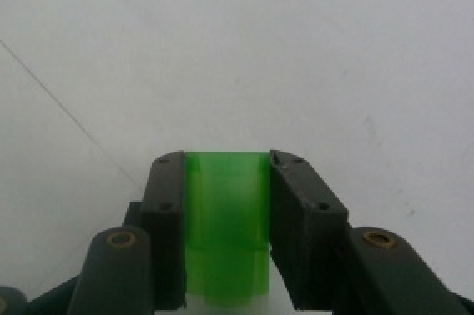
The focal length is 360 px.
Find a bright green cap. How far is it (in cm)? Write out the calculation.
Position in the image: (226, 212)
Opposite edges: (227, 152), (227, 305)
Size in pixels = 305 - 152 = 153 px
Physical size ≈ 4.0 cm
Depth = focal length · physical size / size in pixels = 360 · 4.0 / 153 = 9.4 cm
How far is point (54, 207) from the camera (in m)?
0.14
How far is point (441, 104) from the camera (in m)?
0.15
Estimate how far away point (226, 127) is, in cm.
15.1
